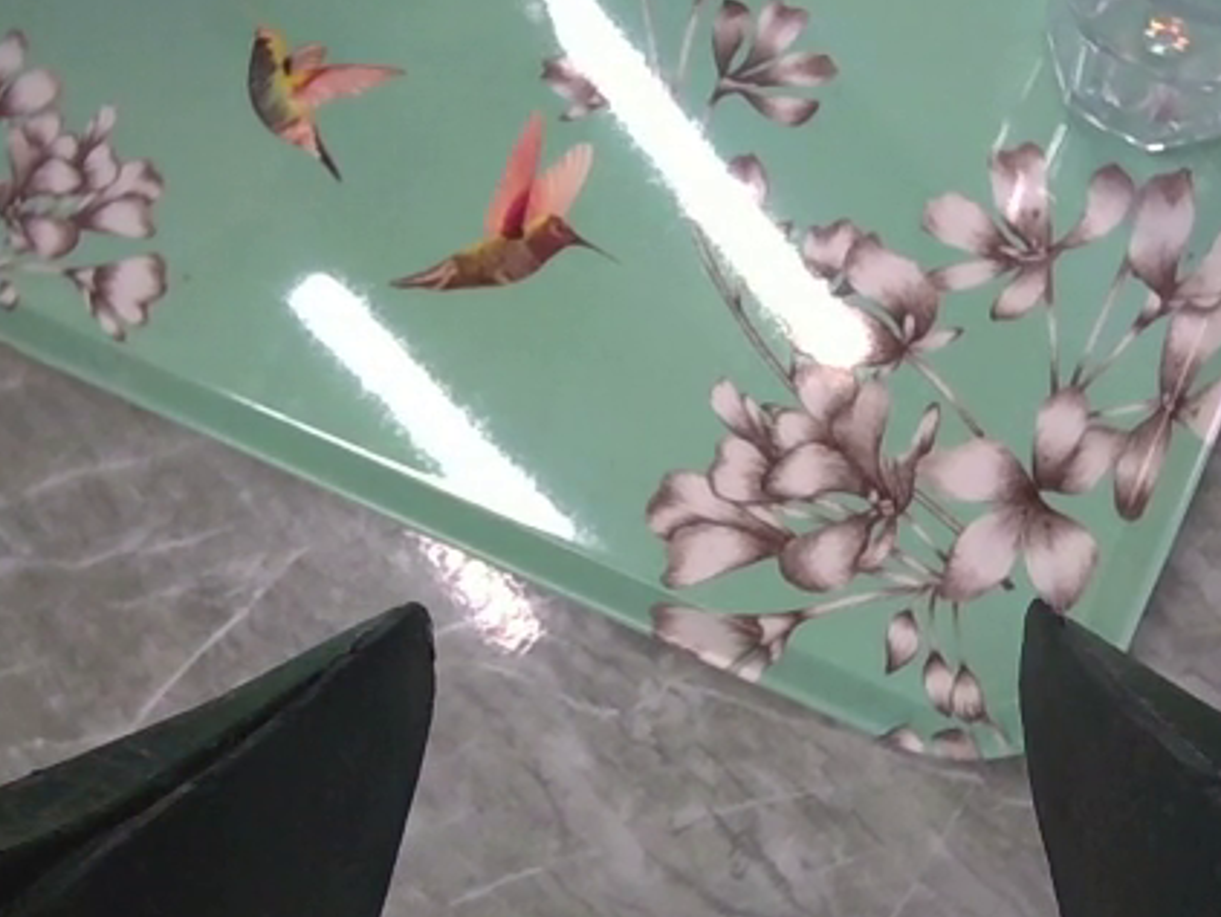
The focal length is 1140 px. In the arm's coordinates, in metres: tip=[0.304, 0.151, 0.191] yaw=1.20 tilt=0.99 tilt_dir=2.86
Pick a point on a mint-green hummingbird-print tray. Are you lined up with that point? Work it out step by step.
Mint-green hummingbird-print tray: at (883, 380)
Spot straight below the gripper: (823, 629)
Offset right in the image ≈ 0.017 m
Offset up in the image ≈ 0.071 m
Image right, in the arm's axes = (cos(yaw), sin(yaw)) = (cos(1.20), sin(1.20)) = (0.362, 0.932)
Image up, in the arm's axes = (-sin(yaw), cos(yaw)) = (-0.932, 0.362)
Move = offset right × image right + offset up × image up = 0.017 × (0.362, 0.932) + 0.071 × (-0.932, 0.362) = (-0.060, 0.042) m
New position = tip + move = (0.304, 0.151) + (-0.060, 0.042) = (0.244, 0.193) m
Distance to move = √((-0.060)² + 0.042²) = 0.073 m
Lined up (within 0.02 m)? 0.073 ≥ 0.02, so no
